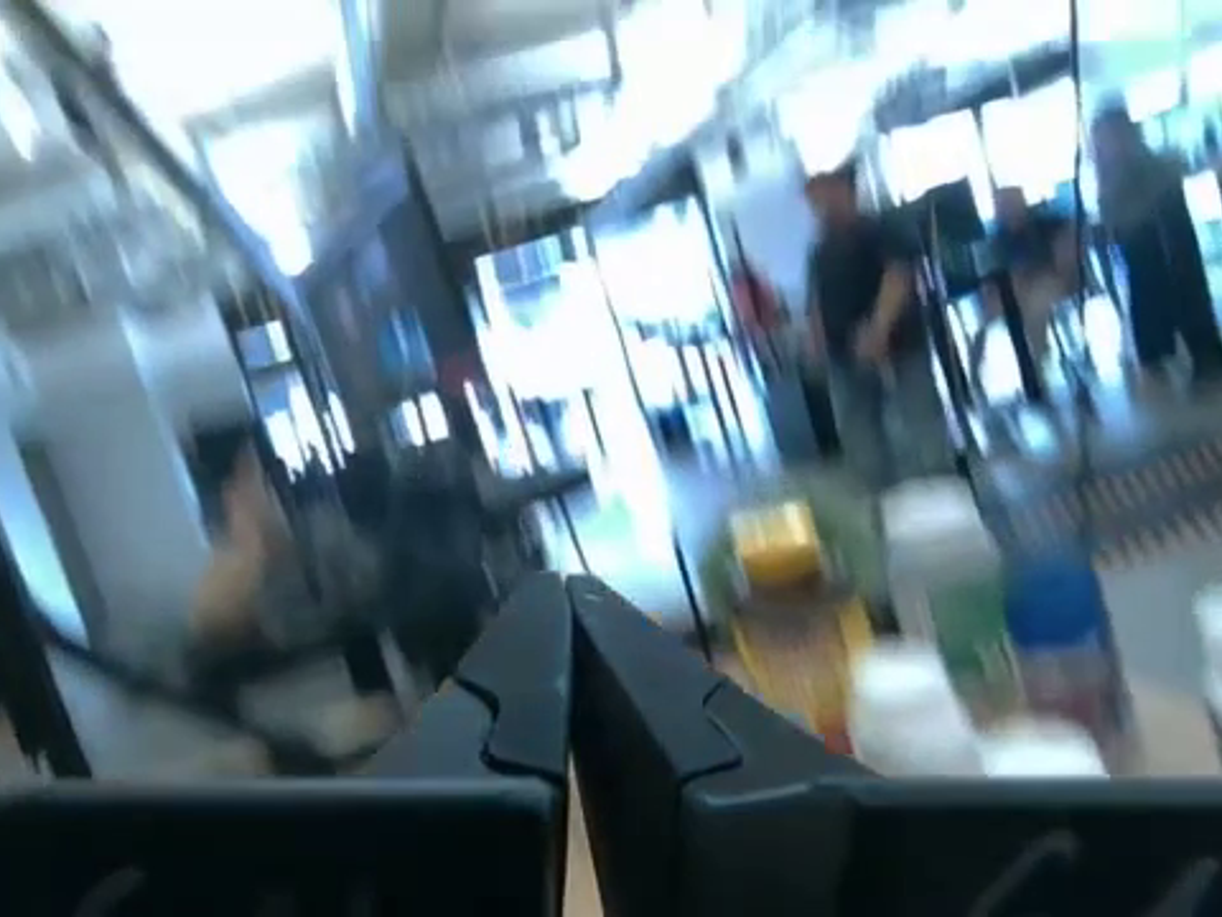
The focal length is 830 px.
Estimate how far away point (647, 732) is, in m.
0.07
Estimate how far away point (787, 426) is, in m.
3.18
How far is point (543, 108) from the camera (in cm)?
338.4
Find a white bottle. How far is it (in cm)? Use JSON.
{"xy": [910, 717], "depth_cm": 35.9}
